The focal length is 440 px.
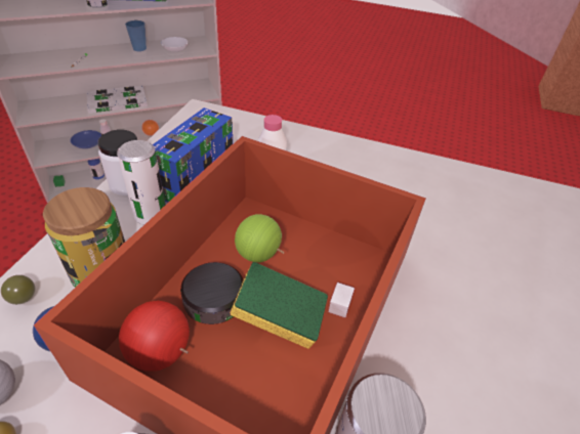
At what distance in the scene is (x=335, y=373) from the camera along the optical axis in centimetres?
53.8

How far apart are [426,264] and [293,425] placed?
0.327 meters

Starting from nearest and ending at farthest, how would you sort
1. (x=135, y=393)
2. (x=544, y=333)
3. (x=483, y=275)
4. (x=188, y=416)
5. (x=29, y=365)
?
(x=188, y=416) → (x=135, y=393) → (x=29, y=365) → (x=544, y=333) → (x=483, y=275)

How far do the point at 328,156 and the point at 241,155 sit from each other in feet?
0.788

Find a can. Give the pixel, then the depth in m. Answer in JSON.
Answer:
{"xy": [141, 179], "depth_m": 0.642}

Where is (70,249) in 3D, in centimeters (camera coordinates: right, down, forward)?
(-27.2, 4.0, 53.8)

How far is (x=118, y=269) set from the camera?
510 mm

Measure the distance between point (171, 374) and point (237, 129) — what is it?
555 millimetres

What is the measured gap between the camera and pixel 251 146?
69.0 centimetres

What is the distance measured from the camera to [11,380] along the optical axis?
48.1cm

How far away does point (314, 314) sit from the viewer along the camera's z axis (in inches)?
22.16

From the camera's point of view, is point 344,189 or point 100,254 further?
point 344,189

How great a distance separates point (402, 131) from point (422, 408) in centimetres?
247.9

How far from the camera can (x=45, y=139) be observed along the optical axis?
2076 mm

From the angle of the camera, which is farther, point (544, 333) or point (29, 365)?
point (544, 333)

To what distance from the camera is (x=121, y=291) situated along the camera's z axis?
53.0 centimetres

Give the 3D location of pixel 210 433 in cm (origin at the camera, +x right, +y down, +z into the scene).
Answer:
(-7.0, 19.1, 38.2)

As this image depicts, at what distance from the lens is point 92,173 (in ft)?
7.154
